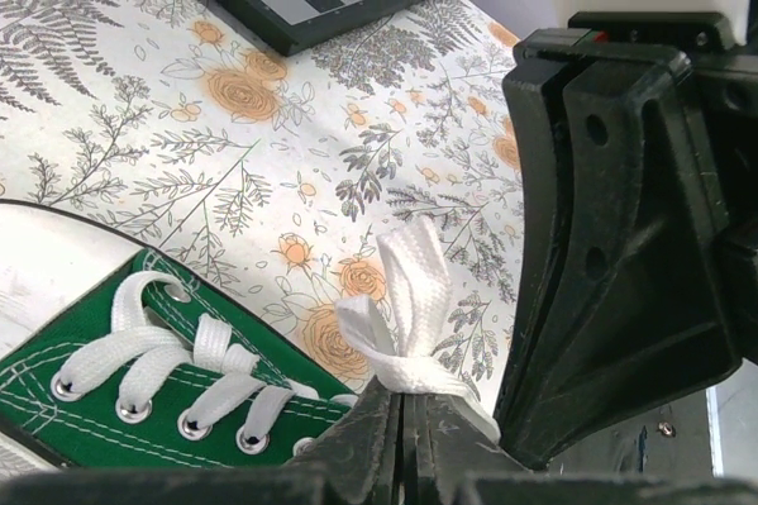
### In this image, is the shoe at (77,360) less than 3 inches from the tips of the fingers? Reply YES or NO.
NO

